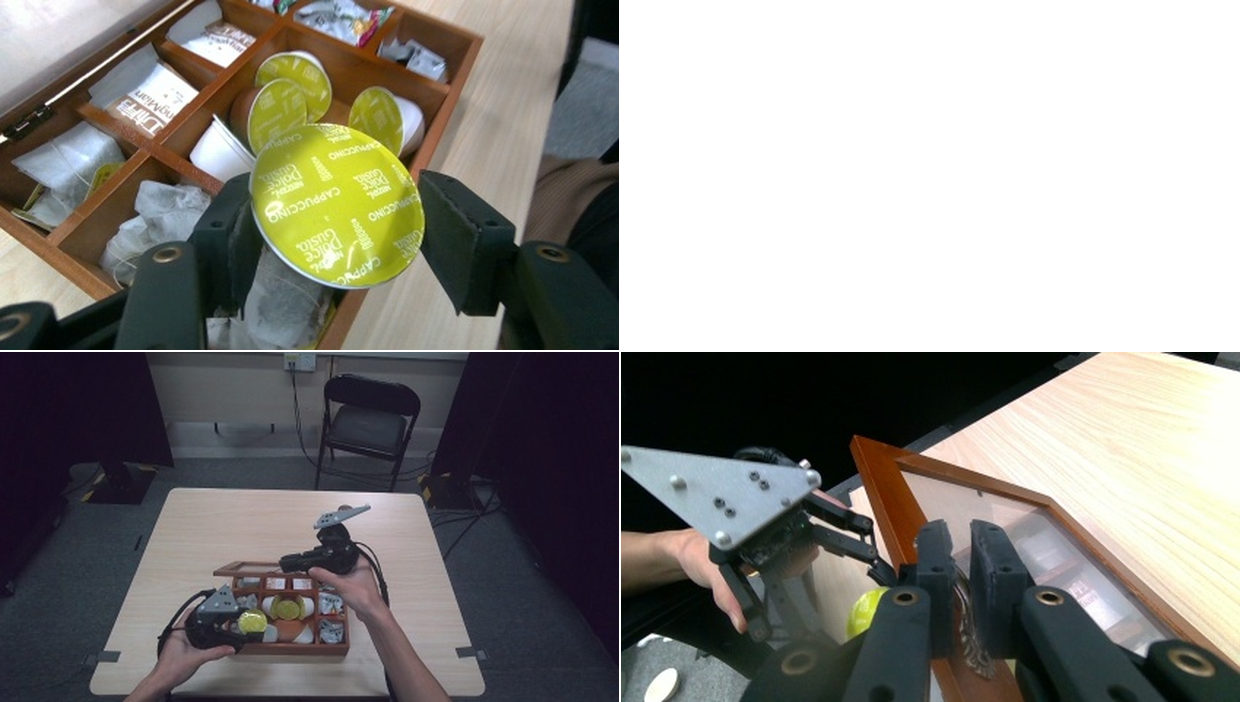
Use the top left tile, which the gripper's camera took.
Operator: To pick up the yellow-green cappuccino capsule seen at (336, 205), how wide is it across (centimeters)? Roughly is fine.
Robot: 5 cm.
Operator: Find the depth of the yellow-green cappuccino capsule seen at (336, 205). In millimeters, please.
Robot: 87 mm.
